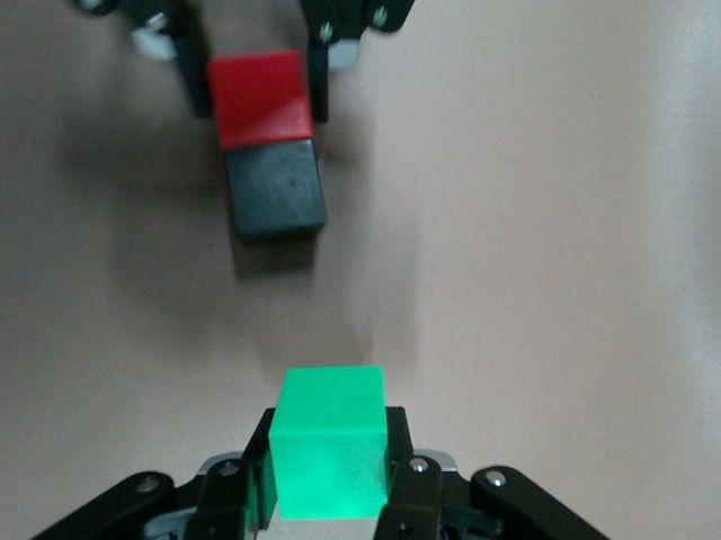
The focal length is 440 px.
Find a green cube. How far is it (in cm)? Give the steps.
Pixel: (329, 430)
Edge pixels: (326, 367), (330, 518)
Span in pixels = sqrt((330 - 326)^2 + (518 - 367)^2) = 151 px
True span: about 4.7 cm
Distance from the camera = focal length * true span / span in pixels = 440 * 4.7 / 151 = 13.7 cm
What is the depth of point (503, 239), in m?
0.218
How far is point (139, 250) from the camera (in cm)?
18.7
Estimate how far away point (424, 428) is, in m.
0.206
